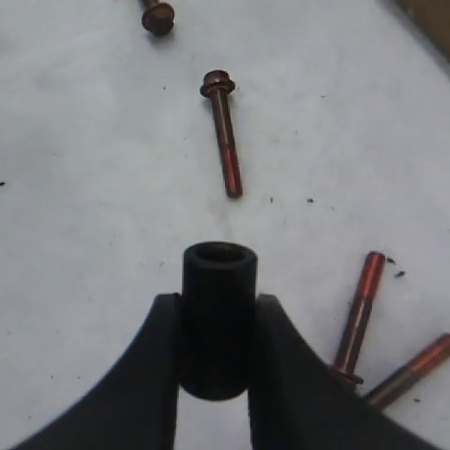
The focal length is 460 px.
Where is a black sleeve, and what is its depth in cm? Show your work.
Position in the image: (219, 291)
Endpoints: (214, 400), (220, 242)
Apparent span = sqrt((220 - 214)^2 + (400 - 242)^2) = 158 px
Actual span ≈ 3.8 cm
Distance from the camera = focal length * actual span / apparent span = 460 * 3.8 / 158 = 11.1 cm
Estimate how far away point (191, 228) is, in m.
0.25
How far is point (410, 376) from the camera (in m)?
0.23
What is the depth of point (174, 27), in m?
0.29
